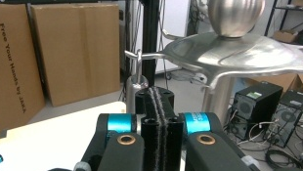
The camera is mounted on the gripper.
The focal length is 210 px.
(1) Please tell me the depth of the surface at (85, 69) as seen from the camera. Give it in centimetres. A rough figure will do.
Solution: 200 centimetres
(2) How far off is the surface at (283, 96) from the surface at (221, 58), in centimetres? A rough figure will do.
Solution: 182 centimetres
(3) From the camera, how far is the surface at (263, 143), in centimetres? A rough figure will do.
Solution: 167 centimetres
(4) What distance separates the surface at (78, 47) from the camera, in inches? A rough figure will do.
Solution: 74 inches
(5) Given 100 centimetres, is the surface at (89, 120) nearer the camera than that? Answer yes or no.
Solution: Yes
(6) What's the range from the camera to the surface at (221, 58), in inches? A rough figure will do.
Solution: 5 inches
